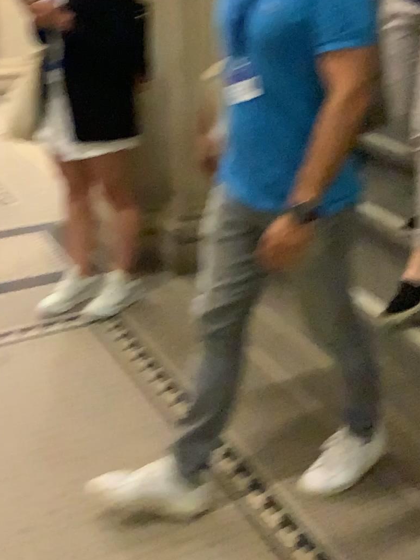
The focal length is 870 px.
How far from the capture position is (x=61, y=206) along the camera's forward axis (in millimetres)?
4330

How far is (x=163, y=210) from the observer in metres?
3.35

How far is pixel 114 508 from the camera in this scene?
228cm

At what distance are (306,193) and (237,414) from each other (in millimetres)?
916

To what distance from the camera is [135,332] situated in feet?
10.4

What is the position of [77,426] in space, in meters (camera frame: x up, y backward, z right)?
(-0.42, -2.63, -0.38)

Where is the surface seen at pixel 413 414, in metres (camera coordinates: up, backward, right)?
(-0.40, -2.59, 0.60)

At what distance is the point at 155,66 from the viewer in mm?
3254

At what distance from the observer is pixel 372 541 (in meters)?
2.16

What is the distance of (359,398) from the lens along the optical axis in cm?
242

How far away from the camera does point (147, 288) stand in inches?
138

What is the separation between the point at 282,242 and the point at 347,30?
52 centimetres

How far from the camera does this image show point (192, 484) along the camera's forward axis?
7.52 feet

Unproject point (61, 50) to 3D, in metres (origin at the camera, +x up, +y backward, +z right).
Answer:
(0.77, -2.88, -0.50)
